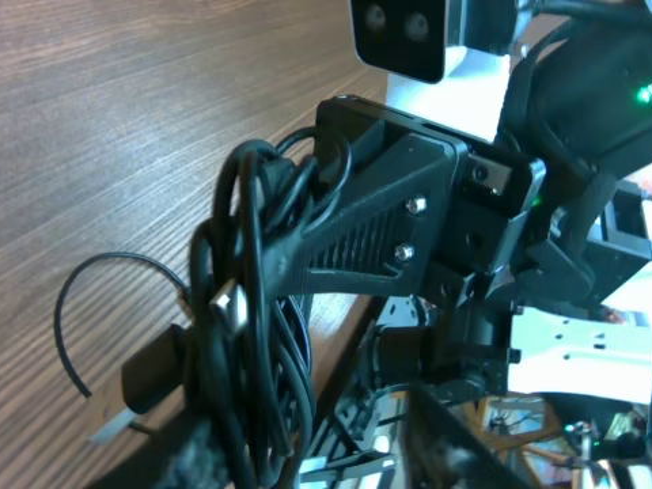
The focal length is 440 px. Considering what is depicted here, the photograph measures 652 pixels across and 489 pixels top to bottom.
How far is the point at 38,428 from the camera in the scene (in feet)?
0.793

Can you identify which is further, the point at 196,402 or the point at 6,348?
the point at 6,348

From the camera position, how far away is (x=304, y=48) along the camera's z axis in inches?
20.01

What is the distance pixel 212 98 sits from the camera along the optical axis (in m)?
0.384

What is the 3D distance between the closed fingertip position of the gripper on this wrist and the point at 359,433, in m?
0.358

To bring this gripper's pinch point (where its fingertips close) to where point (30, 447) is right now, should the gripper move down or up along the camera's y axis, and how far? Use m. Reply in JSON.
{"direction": "down", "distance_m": 0.077}

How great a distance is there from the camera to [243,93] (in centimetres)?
41.6

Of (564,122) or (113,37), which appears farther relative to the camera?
(113,37)

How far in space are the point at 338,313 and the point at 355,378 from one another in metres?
0.075

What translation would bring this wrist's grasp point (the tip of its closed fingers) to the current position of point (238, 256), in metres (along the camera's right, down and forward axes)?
(-0.019, -0.031, 0.006)

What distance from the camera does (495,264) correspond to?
0.172 meters

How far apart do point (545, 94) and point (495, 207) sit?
57mm

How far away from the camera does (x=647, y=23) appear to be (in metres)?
0.157

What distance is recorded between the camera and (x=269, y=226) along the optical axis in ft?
0.398

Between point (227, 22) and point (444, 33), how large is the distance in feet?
1.074

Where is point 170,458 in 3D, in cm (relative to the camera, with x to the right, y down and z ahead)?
(-2.2, 3.0, 6.0)

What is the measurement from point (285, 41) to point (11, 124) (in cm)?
30.6

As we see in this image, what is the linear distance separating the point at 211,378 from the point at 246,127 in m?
0.355

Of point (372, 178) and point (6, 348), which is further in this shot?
point (6, 348)

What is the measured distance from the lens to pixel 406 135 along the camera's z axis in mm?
159

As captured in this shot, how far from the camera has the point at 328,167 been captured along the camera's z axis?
0.154 meters

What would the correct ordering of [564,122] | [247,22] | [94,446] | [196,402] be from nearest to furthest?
[196,402] → [564,122] → [94,446] → [247,22]

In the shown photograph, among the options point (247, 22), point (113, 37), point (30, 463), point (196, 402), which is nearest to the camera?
point (196, 402)

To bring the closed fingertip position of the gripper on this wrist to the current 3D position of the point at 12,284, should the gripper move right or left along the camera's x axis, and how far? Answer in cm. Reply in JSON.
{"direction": "left", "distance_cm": 17.4}

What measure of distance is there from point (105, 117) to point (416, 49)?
23.6 centimetres

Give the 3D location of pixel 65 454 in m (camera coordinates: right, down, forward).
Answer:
(-0.150, 0.121, 0.250)

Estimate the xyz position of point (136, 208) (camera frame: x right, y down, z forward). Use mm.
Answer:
(-134, -25, 311)
